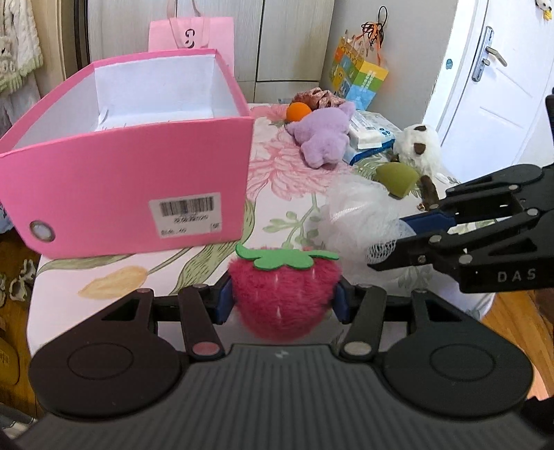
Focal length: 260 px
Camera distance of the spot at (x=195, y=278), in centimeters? 18.1
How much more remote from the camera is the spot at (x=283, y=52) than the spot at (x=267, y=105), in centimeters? 55.4
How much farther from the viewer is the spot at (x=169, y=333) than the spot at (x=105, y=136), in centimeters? 3.3
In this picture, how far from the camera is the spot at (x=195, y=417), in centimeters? 3.5
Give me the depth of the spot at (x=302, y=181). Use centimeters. 29.0
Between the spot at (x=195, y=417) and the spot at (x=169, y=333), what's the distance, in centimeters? 13.3
